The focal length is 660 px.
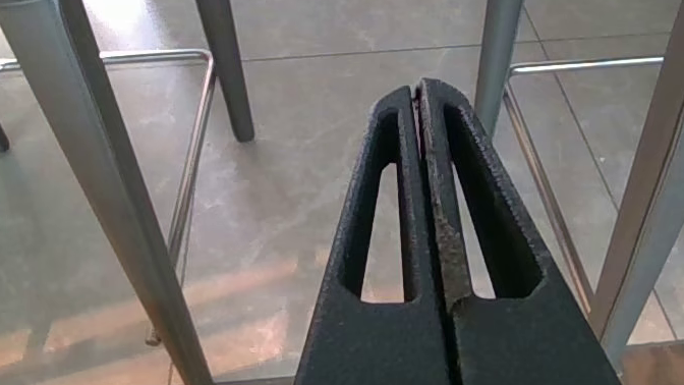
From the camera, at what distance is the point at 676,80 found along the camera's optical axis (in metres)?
0.389

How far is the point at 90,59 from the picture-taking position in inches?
17.17

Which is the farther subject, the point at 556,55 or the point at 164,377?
the point at 556,55

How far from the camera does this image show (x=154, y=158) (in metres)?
1.056

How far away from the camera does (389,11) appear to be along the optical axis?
1.290m

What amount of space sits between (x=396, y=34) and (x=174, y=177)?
1.667 ft

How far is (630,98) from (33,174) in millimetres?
984

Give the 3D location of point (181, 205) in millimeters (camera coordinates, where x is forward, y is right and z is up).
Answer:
(974, -231, -17)

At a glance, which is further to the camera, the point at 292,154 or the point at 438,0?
the point at 438,0

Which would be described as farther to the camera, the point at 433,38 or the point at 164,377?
the point at 433,38

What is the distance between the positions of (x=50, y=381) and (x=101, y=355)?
61 millimetres

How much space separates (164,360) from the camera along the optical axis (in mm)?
828

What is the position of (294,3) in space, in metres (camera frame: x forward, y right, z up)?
(1.327, -0.095, 0.389)

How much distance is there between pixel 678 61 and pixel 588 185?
0.621 metres

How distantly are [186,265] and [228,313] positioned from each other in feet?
0.335

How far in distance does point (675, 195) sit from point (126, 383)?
0.646 meters

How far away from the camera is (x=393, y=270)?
0.926 m

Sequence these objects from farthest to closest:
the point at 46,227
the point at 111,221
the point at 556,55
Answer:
the point at 556,55, the point at 46,227, the point at 111,221

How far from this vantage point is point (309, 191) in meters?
0.992

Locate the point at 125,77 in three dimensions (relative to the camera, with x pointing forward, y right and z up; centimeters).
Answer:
(119.4, -39.0, 20.9)

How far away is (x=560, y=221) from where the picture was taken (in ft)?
3.016

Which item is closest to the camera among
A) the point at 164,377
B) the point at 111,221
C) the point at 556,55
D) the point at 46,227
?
the point at 111,221

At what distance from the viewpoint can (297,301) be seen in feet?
2.869
